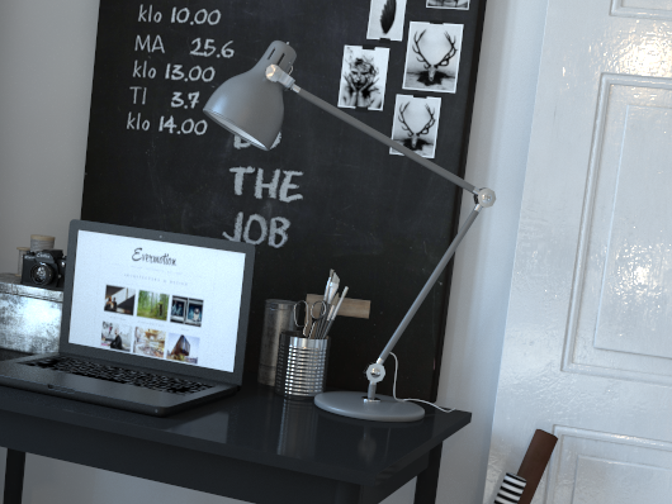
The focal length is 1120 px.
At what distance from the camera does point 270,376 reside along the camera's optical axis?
245 centimetres

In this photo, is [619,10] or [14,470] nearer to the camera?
[619,10]

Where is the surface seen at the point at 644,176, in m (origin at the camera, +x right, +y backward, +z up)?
(0.61, -2.25, 0.15)

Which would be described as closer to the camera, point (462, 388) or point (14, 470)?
point (462, 388)

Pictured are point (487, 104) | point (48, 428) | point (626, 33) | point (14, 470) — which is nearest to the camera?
point (48, 428)

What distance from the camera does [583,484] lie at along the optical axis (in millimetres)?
2296

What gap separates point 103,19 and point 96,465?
47.9 inches

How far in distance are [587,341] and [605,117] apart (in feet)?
1.49

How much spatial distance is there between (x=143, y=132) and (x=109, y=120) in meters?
0.10

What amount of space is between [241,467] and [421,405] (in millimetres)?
591

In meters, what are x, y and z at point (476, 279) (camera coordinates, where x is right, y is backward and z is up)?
(0.31, -2.52, -0.06)

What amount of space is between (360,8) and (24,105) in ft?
3.14

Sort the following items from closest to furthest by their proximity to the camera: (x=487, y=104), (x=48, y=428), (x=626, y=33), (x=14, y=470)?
(x=48, y=428)
(x=626, y=33)
(x=487, y=104)
(x=14, y=470)

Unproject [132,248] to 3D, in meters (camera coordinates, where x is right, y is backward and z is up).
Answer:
(-0.43, -2.38, 0.01)

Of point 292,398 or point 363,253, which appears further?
point 363,253

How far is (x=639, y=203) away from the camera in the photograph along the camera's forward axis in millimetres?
2254

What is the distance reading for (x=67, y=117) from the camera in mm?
2880

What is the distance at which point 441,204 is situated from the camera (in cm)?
248

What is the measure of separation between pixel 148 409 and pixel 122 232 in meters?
0.51

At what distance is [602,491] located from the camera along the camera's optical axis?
2290 mm

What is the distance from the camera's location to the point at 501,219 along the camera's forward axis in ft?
8.19

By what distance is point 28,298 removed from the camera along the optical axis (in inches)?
98.3

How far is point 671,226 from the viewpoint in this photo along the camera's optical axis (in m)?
2.24
